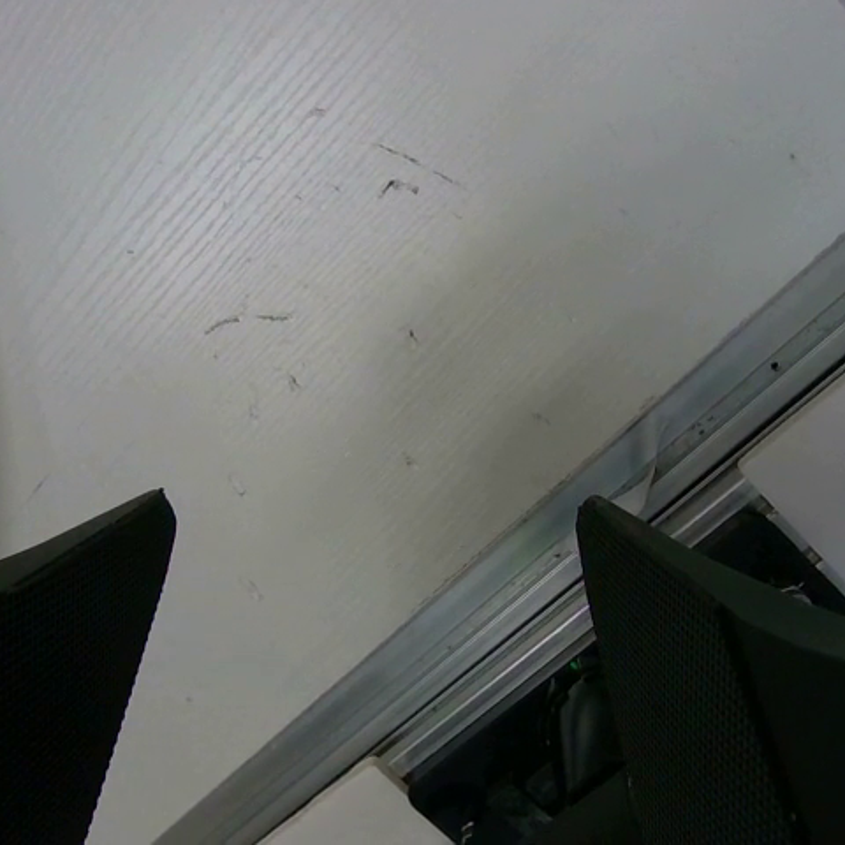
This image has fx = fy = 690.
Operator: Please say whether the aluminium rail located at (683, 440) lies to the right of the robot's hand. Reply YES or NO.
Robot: YES
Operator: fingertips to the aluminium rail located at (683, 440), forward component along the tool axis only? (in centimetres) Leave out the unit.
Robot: 9.2
